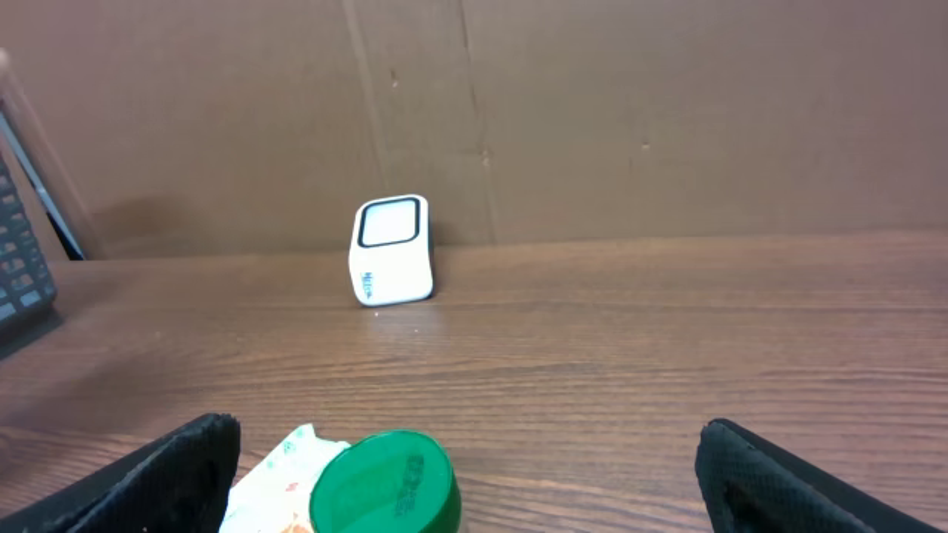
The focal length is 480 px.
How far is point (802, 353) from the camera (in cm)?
36.8
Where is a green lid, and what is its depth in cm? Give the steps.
Pixel: (387, 486)
Edges: (317, 481), (455, 481)
Size in pixels = 455 - 317 = 138 px
Actual size: about 6.5 cm
Distance from the camera = focal length * actual size / size in pixels = 480 * 6.5 / 138 = 22.6 cm
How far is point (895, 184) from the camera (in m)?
0.500
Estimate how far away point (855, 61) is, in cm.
46.3
